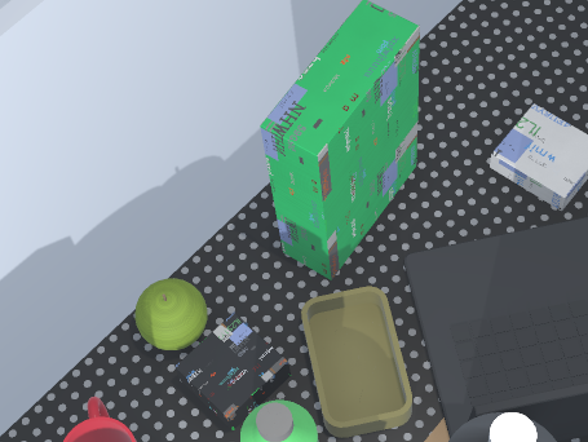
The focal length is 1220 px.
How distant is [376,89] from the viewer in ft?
3.407

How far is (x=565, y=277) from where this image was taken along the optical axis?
1161mm

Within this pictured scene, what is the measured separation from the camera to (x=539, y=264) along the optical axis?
117.0cm

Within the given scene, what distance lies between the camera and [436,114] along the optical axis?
1.280m

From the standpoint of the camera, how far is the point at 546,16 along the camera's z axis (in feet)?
4.365
